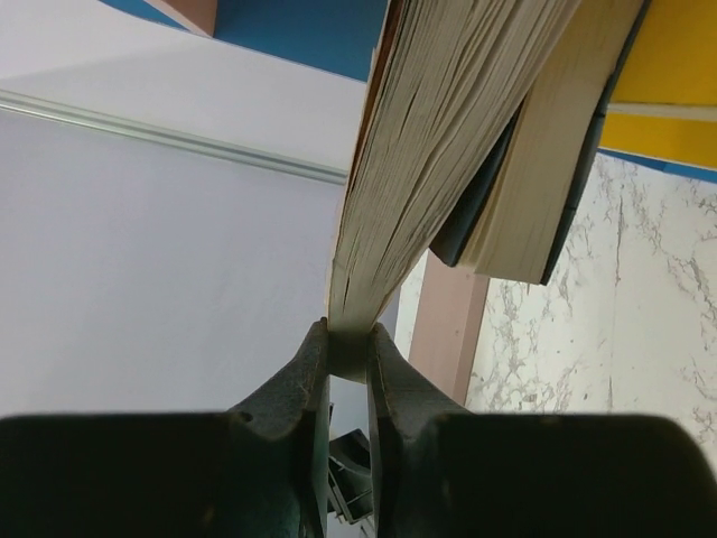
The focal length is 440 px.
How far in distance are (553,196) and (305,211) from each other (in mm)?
904

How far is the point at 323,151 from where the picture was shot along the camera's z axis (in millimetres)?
916

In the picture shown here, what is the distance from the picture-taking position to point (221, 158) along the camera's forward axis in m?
0.950

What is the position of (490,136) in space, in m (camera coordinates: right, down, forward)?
(0.030, -0.030, 0.098)

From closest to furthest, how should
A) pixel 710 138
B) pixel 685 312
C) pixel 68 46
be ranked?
pixel 710 138
pixel 685 312
pixel 68 46

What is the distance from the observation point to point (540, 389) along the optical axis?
49.9 centimetres

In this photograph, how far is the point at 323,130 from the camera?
0.817 m

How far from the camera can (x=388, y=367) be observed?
0.103 m

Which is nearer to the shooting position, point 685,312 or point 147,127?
point 685,312

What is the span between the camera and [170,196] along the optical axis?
92.0 centimetres

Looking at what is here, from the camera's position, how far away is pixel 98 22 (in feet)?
1.962

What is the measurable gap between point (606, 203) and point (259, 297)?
701 millimetres

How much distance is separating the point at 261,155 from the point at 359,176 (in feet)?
2.968

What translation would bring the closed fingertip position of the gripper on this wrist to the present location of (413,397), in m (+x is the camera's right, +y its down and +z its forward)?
(0.013, 0.004, -0.064)

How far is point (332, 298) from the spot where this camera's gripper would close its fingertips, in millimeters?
30

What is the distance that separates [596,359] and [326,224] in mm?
678

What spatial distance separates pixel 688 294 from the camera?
1.156 feet

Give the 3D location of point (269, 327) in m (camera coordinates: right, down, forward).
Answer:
(-0.190, 0.126, 0.954)

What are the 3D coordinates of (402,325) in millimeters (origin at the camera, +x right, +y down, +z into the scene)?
(99, 119, 937)

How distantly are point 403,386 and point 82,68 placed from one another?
0.863 meters

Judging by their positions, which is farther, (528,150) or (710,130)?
(710,130)

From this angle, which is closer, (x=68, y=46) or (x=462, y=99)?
(x=462, y=99)

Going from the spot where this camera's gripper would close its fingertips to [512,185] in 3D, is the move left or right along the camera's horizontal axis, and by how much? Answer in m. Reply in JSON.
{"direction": "right", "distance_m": 0.040}

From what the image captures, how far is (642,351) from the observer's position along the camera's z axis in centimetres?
38.3

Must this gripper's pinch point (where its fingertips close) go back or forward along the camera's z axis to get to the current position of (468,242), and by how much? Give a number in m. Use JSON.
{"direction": "back", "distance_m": 0.037}

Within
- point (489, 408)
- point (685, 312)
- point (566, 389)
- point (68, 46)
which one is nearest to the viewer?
point (685, 312)

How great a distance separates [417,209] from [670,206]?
0.381 metres
